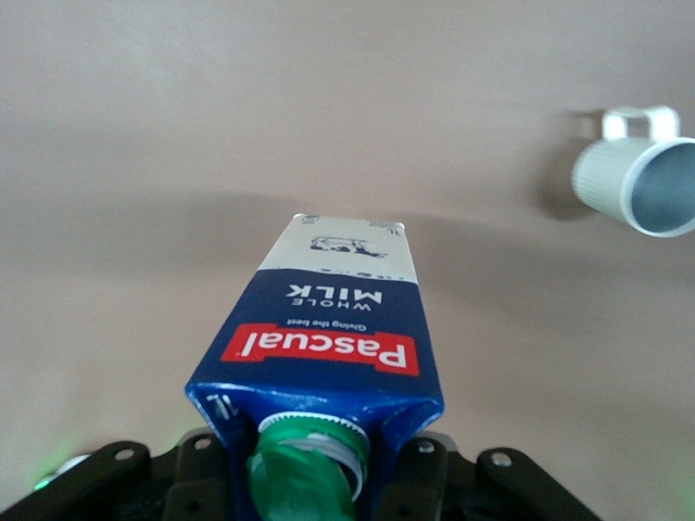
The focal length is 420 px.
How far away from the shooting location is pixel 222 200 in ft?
1.510

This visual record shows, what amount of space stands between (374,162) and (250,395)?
14.50 inches

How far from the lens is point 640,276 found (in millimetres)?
485

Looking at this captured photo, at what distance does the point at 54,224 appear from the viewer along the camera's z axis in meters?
0.472

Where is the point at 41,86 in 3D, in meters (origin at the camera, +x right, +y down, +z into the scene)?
(-0.312, -0.181, 0.421)

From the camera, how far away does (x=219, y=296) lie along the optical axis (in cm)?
50.1

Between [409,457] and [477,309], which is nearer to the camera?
[409,457]

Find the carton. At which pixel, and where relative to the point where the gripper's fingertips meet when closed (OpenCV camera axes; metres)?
[326, 342], offset (0.003, -0.039, -0.038)

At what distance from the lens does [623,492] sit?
602 mm

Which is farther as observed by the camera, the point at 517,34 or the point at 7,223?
the point at 7,223

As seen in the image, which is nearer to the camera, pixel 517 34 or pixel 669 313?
pixel 517 34

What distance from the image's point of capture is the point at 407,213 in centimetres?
46.2

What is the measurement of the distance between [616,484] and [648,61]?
1.820 ft

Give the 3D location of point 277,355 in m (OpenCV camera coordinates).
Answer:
(-0.021, 0.026, 0.119)

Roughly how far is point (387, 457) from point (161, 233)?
435 mm

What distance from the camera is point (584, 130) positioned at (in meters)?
0.430

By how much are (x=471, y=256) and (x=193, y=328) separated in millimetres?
345

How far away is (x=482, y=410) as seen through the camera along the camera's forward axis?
554 millimetres
